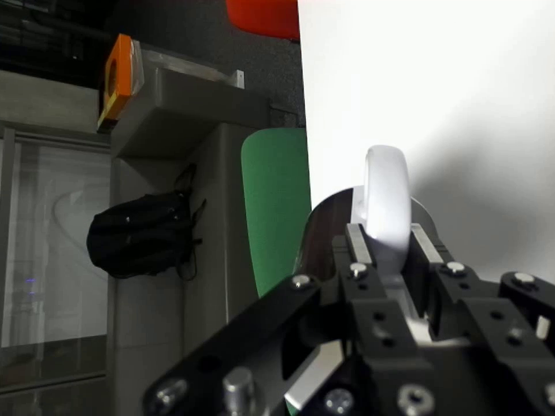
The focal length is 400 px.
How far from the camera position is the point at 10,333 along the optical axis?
211.3 centimetres

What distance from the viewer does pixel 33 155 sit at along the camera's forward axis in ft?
7.553

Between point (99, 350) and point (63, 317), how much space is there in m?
0.268

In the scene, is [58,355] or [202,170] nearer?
[202,170]

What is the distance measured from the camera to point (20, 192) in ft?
7.370

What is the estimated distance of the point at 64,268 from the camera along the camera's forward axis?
7.605ft

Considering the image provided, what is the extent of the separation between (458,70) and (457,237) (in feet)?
0.523

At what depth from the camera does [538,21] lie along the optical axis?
308mm

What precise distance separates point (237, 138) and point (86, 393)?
62.11 inches

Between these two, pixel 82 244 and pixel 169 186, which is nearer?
pixel 169 186

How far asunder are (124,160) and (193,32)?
156.8 cm

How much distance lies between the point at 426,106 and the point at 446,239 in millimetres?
138

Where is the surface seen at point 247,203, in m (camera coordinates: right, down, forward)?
(-0.048, -0.008, 0.654)

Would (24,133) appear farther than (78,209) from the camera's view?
No

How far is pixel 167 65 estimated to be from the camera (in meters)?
2.115

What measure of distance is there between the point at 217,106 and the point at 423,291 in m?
1.558

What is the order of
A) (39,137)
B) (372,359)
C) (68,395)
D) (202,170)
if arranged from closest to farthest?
(372,359) < (202,170) < (68,395) < (39,137)

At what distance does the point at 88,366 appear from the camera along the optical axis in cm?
223.2

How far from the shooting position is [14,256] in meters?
2.188

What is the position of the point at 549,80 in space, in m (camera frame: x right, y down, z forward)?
(0.216, -0.101, 0.298)

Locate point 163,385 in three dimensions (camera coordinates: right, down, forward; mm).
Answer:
(-24, 38, 86)

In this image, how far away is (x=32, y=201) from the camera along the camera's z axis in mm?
2275

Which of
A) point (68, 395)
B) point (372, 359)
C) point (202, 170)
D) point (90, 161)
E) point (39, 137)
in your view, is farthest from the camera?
point (90, 161)
